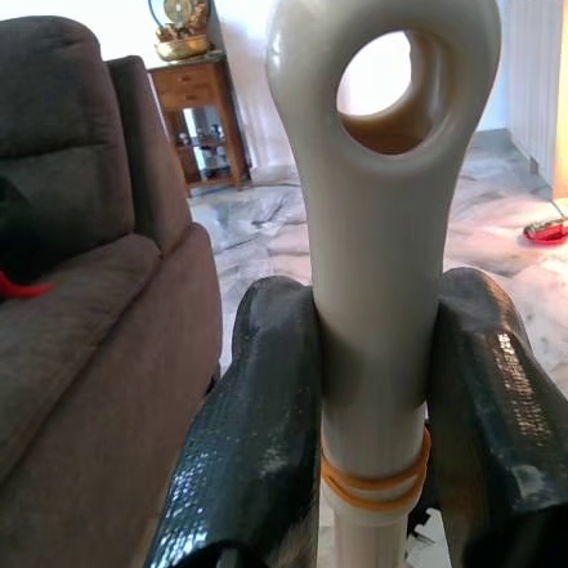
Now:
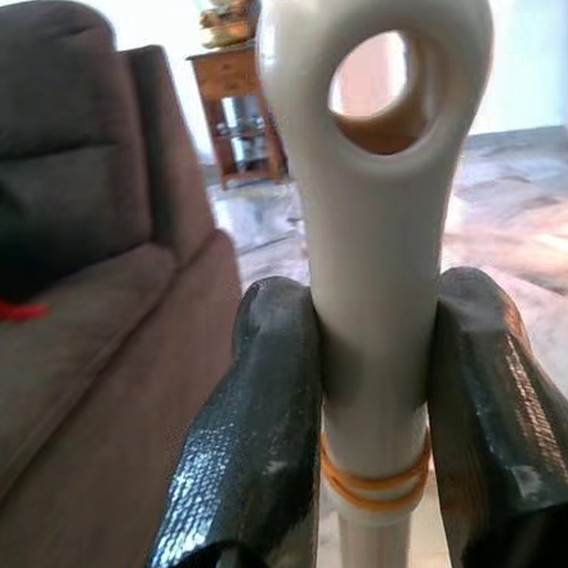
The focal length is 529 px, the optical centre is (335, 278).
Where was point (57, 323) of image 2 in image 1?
[60, 301]
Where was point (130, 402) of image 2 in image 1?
[127, 370]
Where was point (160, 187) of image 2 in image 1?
[143, 182]
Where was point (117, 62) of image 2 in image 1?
[104, 71]
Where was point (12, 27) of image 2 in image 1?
[8, 40]
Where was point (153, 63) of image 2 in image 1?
[134, 72]
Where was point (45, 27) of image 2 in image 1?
[39, 40]
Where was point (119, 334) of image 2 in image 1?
[116, 309]
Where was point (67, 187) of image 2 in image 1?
[62, 182]
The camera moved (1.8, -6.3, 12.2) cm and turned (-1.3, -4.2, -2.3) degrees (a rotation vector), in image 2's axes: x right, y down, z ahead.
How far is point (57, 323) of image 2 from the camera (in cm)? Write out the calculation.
Same point in image 1: (60, 301)
Lens distortion: small
Corrected for the turn = (60, 301) rotated by (1.3, 4.2, 2.3) degrees = (107, 278)
Shift in x = 107 - 57 = 50 px
Pixels from centre = 107 - 335 = -228 px
Depth = (focal length × move right - pixels from centre × move ahead) / shift = (529 × 1.8 - (-228) × 12.2) / 50 = (952.2 - (-2781.6)) / 50 = 3733.8 / 50 = 74.7 cm
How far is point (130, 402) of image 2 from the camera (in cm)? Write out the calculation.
Same point in image 1: (127, 370)
Lens distortion: small
Corrected for the turn = (127, 370) rotated by (1.3, 4.2, 2.3) degrees = (168, 348)
Shift in y = 348 - 402 = -54 px
Pixels from centre = 348 - 278 = 70 px
Depth = (focal length × move down - pixels from centre × move ahead) / shift = (529 × (-6.3) - 70 × 12.2) / (-54) = (-3332.7 - 854) / (-54) = -4186.7 / (-54) = 77.5 cm
